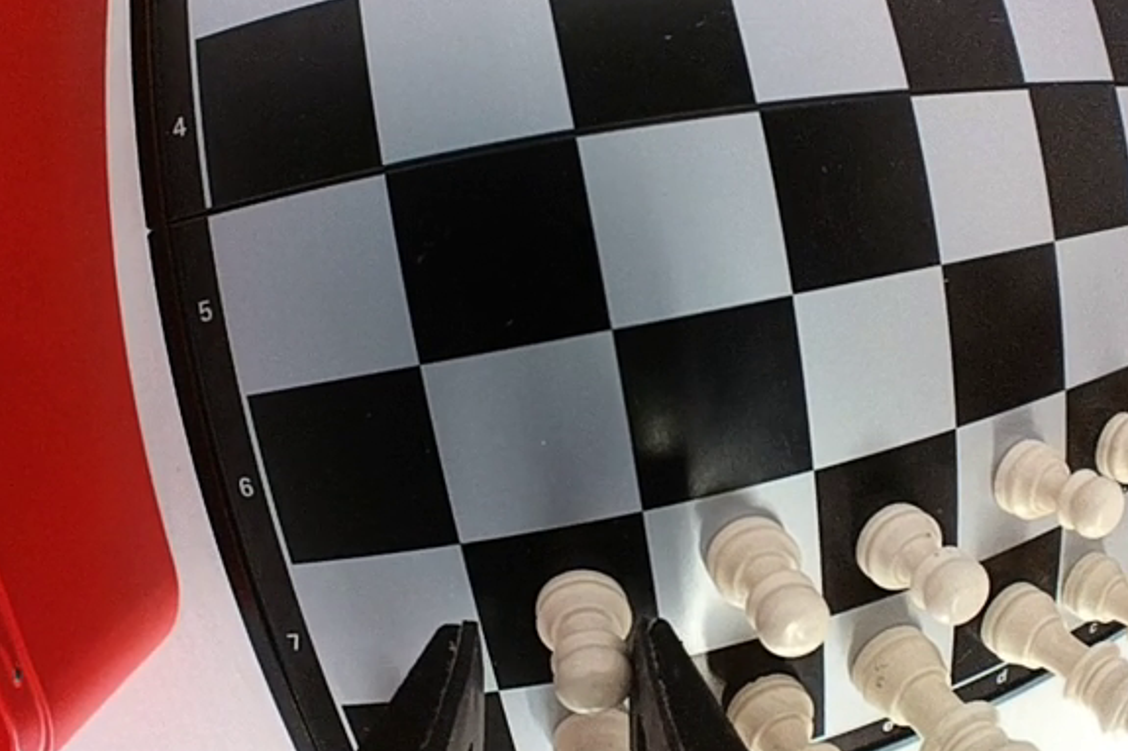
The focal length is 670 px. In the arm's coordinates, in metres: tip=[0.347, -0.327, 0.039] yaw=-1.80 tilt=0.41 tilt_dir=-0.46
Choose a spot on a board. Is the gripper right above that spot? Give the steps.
Board: pixel (618, 202)
Spot straight below the gripper: (552, 655)
Offset right in the picture ≈ 0.012 m
Offset up in the picture ≈ 0.069 m
Picture right, in the arm's axes = (cos(yaw), sin(yaw)) = (cos(-1.80), sin(-1.80)) = (-0.227, -0.974)
Picture up, in the arm's axes = (-sin(yaw), cos(yaw)) = (0.974, -0.227)
Move = offset right · picture right + offset up · picture up = 0.012 · (-0.227, -0.974) + 0.069 · (0.974, -0.227) = (0.064, -0.027) m
Goal = tip + move = (0.347, -0.327) + (0.064, -0.027) = (0.411, -0.354) m
Distance to move = √(0.064² + (-0.027)²) = 0.069 m
Lined up (within 0.02 m)? 0.069 ≥ 0.02, so no
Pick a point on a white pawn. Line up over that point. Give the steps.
White pawn: pixel (901, 555)
Spot straight below the gripper: (552, 655)
Offset right in the picture ≈ 0.062 m
Offset up in the picture ≈ 0.009 m
Picture right, in the arm's axes = (cos(yaw), sin(yaw)) = (cos(-1.80), sin(-1.80)) = (-0.227, -0.974)
Picture up, in the arm's axes = (-sin(yaw), cos(yaw)) = (0.974, -0.227)
Move = offset right · picture right + offset up · picture up = 0.062 · (-0.227, -0.974) + 0.009 · (0.974, -0.227) = (-0.005, -0.062) m
Goal = tip + move = (0.347, -0.327) + (-0.005, -0.062) = (0.342, -0.389) m
Distance to move = √((-0.005)² + (-0.062)²) = 0.062 m
Lined up before moving (within 0.02 m)? 0.062 ≥ 0.02, so no
